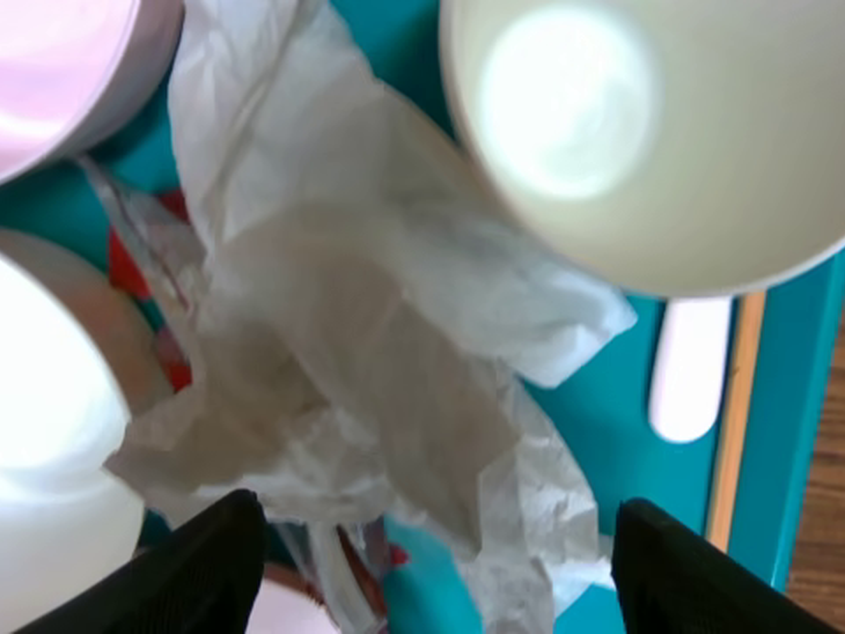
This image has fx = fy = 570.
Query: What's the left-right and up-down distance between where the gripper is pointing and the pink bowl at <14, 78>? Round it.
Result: Left 12 centimeters / up 6 centimeters.
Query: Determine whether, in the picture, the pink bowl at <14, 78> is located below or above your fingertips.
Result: Above.
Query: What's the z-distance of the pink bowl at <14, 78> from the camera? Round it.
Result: Roughly 16 centimeters.
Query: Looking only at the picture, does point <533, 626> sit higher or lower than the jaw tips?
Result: Lower.
